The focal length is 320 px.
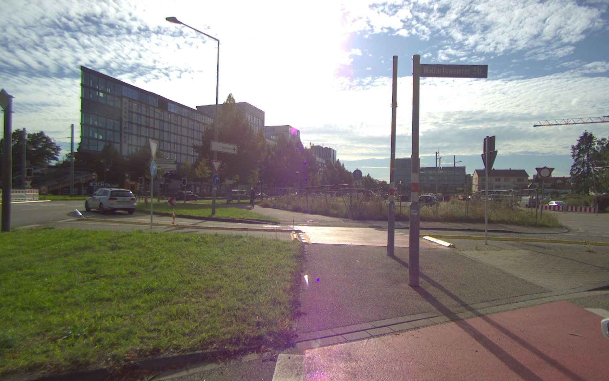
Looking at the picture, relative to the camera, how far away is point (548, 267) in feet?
20.3

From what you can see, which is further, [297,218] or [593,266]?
[297,218]

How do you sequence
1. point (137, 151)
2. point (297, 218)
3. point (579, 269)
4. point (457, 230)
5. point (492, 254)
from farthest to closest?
point (137, 151) > point (297, 218) > point (457, 230) > point (492, 254) > point (579, 269)

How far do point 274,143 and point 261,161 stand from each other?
42.4 feet

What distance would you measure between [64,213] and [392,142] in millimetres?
16712

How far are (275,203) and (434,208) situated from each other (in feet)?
49.9

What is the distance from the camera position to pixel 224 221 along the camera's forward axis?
48.5 feet

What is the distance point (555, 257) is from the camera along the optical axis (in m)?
6.91

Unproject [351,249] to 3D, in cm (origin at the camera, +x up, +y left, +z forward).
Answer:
(-141, -116, 794)

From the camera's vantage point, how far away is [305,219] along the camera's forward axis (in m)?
16.6

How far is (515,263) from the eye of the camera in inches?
266

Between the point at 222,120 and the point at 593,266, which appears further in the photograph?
the point at 222,120

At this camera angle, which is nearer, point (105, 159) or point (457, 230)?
point (457, 230)

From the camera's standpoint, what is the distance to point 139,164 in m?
75.2

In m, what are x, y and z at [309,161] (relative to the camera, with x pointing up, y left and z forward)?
(6.33, -1.14, 72.59)

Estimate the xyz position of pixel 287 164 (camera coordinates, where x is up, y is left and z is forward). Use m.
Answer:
(5.02, 3.42, 64.57)

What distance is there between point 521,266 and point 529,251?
1417mm

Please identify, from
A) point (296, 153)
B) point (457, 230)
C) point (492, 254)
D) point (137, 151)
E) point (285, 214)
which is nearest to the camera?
point (492, 254)

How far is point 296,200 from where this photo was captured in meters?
24.9

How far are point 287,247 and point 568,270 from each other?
18.5ft

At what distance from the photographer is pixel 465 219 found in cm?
1685

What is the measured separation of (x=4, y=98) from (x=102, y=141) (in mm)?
67783

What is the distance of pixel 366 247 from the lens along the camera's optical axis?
8239 mm
